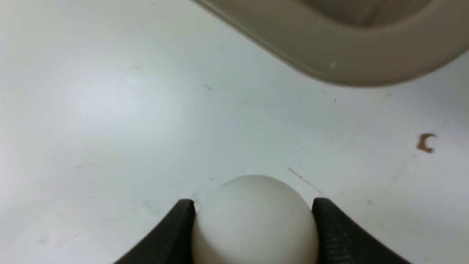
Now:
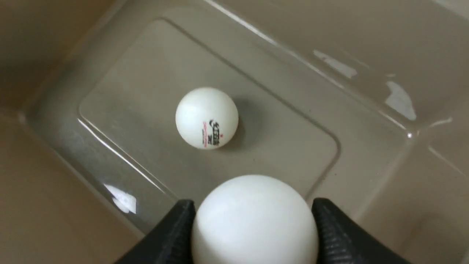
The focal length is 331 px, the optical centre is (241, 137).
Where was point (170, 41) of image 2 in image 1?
out of view
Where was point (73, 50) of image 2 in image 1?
out of view
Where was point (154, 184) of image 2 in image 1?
out of view
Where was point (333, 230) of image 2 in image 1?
on the gripper
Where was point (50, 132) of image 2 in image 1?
out of view
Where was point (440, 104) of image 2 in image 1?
out of view
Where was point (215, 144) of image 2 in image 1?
out of view
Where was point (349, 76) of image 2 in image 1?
out of view
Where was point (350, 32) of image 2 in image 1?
out of view
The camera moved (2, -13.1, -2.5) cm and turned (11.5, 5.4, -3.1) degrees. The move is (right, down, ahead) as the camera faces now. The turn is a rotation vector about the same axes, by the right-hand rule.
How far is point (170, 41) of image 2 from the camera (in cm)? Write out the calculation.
Match in image 1: out of view, so can't triangulate
Depth ≈ 24.8 cm
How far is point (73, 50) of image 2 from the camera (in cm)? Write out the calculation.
Match in image 1: out of view, so can't triangulate
Depth ≈ 25.6 cm
